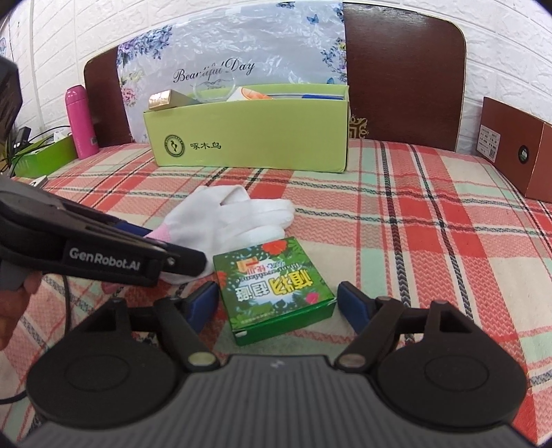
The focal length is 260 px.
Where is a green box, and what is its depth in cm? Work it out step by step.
Pixel: (273, 291)
Opposite edges: (223, 302), (319, 273)
Span in the image = √((319 - 223)² + (302 - 273)²) = 100 px
True span ≈ 5.4 cm
Distance = focal length × true span / span in the image = 260 × 5.4 / 100 = 14.0 cm
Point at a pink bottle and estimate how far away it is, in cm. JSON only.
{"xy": [85, 139], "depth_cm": 49.1}
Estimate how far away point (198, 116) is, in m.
0.292
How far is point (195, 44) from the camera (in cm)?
37.5
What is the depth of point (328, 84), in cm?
36.7
